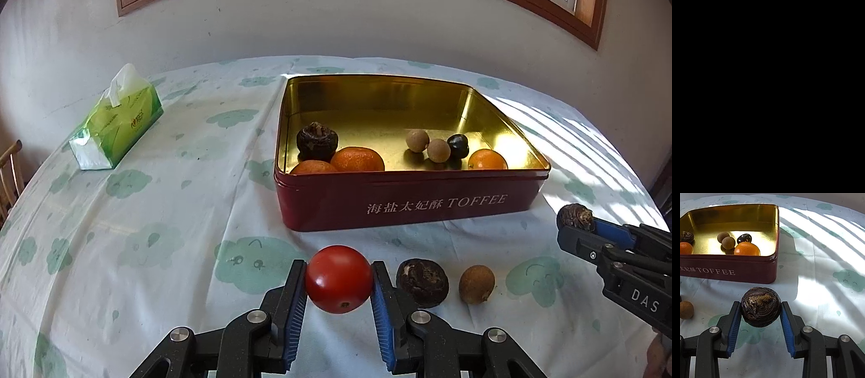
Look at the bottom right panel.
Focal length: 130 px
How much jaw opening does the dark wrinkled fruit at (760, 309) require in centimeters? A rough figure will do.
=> About 4 centimetres
